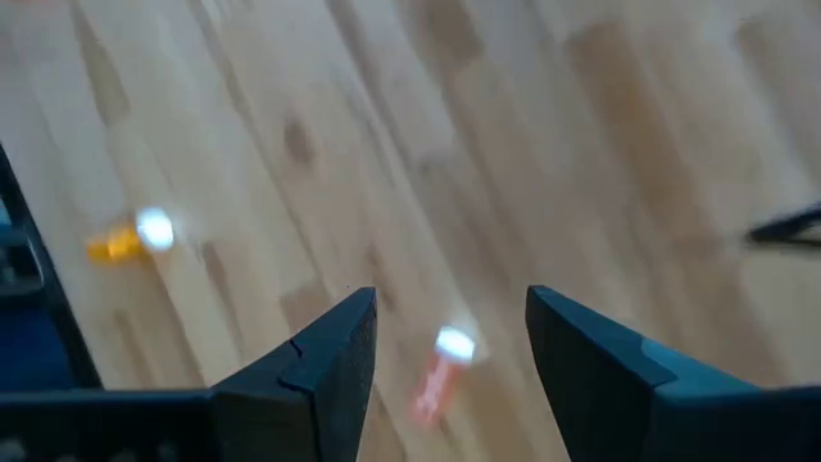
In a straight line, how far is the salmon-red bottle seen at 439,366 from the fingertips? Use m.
Roughly 0.20 m
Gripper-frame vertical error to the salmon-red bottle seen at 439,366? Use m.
0.14 m down
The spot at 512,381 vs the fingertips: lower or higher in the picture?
Lower
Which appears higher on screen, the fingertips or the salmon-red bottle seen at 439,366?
The fingertips
